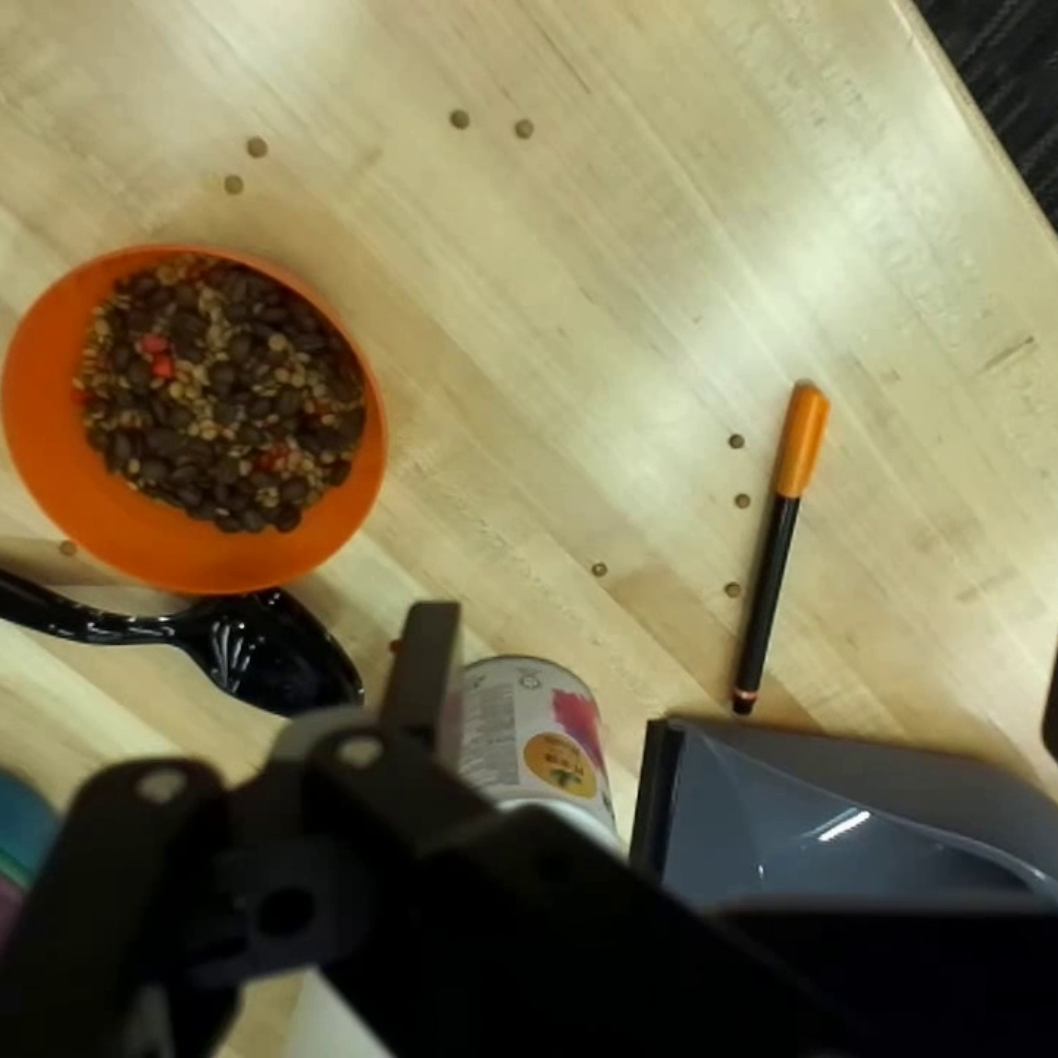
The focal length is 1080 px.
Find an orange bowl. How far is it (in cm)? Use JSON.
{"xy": [168, 548], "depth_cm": 39.1}
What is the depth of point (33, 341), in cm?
34.4
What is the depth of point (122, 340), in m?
0.369
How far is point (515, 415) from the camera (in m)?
0.404
